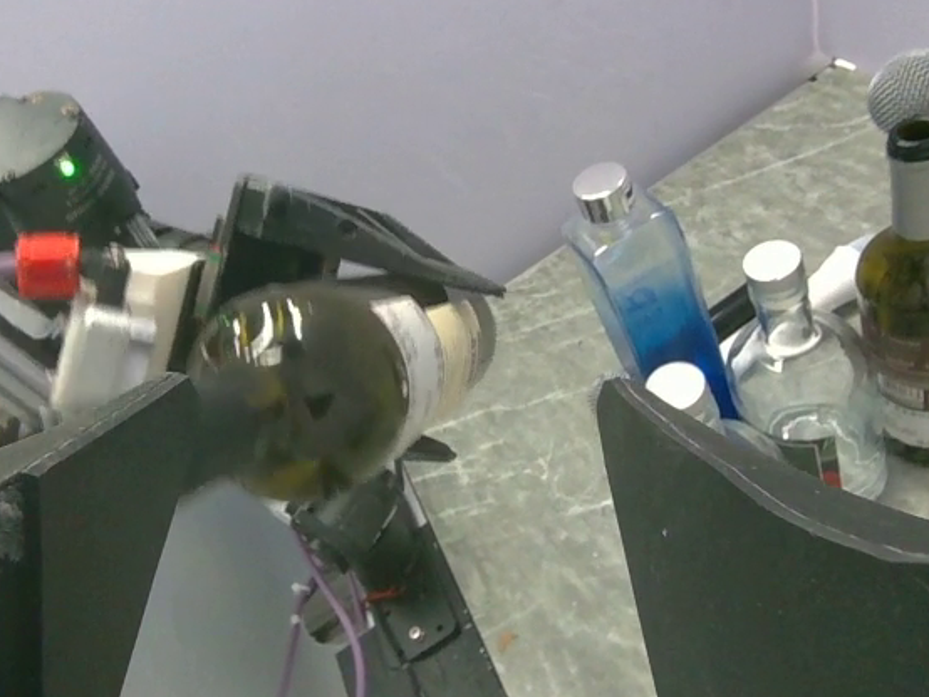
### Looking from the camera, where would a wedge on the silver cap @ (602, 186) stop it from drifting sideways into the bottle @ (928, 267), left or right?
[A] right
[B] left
A

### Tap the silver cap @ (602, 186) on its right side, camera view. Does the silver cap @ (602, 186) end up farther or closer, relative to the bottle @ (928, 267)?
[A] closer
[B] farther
B

